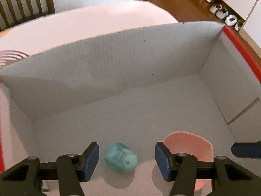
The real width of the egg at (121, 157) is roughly 0.039 meters.
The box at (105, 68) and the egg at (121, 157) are 0.102 meters apart.
